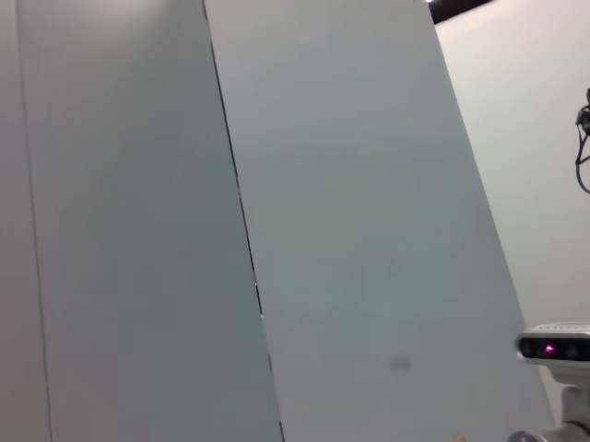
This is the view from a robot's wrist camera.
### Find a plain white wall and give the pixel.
(525, 137)

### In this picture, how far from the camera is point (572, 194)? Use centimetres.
207.8

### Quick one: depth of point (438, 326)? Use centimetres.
88.9

